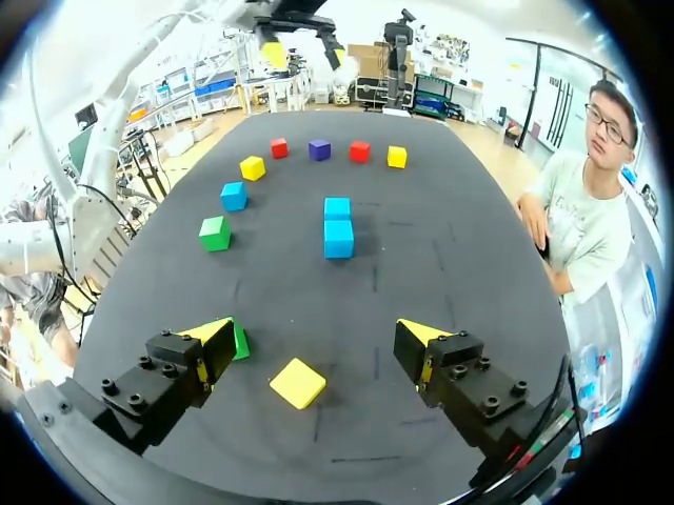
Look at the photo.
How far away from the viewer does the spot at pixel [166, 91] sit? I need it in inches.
89.9 in

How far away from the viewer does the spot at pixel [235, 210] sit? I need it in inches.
12.1 in

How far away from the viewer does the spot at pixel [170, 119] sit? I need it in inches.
118.9 in

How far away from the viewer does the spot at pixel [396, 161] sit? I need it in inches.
14.5 in

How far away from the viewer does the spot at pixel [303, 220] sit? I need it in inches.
11.4 in

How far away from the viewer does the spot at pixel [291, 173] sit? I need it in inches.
14.6 in

